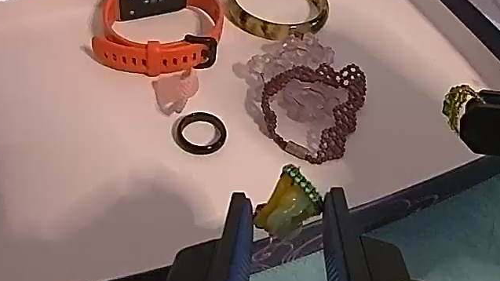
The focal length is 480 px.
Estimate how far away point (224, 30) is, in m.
0.272
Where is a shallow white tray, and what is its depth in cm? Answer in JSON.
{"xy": [28, 78], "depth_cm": 22.0}
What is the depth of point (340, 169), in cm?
21.5
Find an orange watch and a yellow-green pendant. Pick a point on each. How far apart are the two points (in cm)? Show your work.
Orange watch: pixel (154, 23), depth ≈ 26.7 cm
Yellow-green pendant: pixel (283, 208), depth ≈ 12.1 cm
Offset across the image ≈ 9.9 cm
Depth offset = 26.7 − 12.1 = 14.6 cm
Straight-line distance = √(offset across the image² + depth offset²) = √(9.9² + 14.6²) = 17.6 cm
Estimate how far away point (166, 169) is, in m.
0.200
